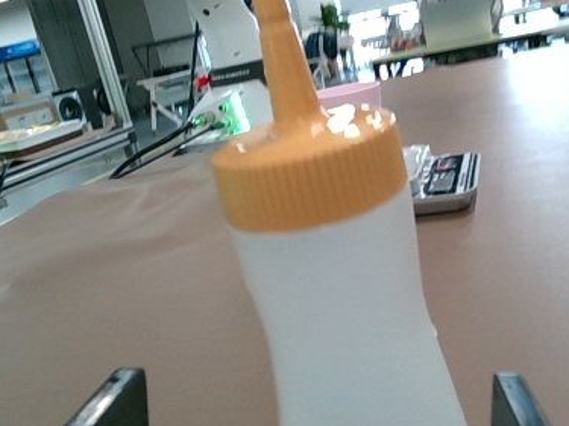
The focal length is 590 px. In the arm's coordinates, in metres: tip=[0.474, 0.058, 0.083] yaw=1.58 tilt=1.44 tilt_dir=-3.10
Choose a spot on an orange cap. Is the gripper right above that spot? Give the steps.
Orange cap: at (310, 169)
Where the gripper would land: (324, 384)
Gap right in the image ~ 0.012 m, ignoring height (the point only appears left of the landing spot because of the viewpoint)
Gap up in the image ~ -0.012 m, ignoring height (the point only appears above the landing spot because of the viewpoint)
Image right, in the arm's axes = (cos(yaw), sin(yaw)) = (cos(1.58), sin(1.58)) = (-0.009, 1.000)
Image up, in the arm's axes = (-sin(yaw), cos(yaw)) = (-1.000, -0.009)
Move = gap right * image right + gap up * image up = 0.012 * (-0.009, 1.000) + (-0.012) * (-1.000, -0.009) = (0.012, 0.012) m
New position = tip + move = (0.474, 0.058) + (0.012, 0.012) = (0.486, 0.070) m
Length of the move = sqrt(0.012**2 + 0.012**2) = 0.017 m
Lined up (within 0.02 m)? 0.017 < 0.02, so yes
